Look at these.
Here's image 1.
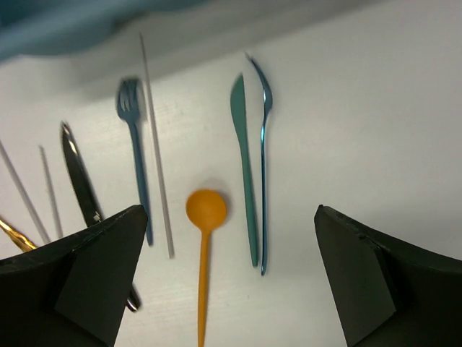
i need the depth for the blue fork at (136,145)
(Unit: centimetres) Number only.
29.3
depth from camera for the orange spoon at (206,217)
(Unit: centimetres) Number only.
28.1
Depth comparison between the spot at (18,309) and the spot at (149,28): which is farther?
spot at (149,28)
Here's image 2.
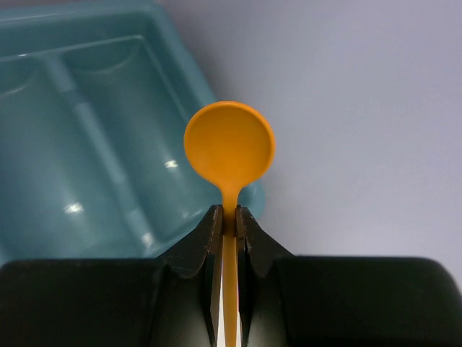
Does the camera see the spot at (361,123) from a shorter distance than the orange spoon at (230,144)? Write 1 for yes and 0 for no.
0
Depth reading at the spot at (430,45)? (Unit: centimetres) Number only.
18.4
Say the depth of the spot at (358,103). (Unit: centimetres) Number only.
23.7
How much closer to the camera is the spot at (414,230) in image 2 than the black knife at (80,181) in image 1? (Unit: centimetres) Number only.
6.4
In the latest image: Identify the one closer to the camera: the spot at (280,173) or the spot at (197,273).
spot at (197,273)
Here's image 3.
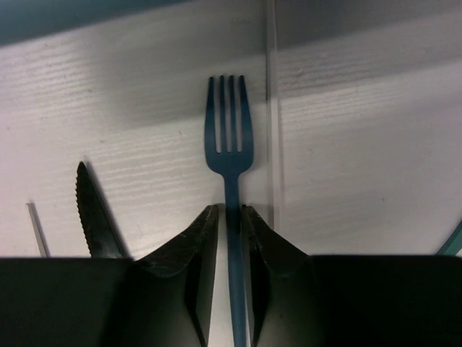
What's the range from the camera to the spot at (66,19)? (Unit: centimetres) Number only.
13.4
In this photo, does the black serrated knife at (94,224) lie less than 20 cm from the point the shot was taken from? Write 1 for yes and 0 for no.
1
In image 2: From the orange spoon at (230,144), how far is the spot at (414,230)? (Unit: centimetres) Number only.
20.2
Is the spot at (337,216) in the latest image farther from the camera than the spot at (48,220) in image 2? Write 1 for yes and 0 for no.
0
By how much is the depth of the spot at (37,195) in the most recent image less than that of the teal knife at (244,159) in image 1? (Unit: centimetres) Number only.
12.6
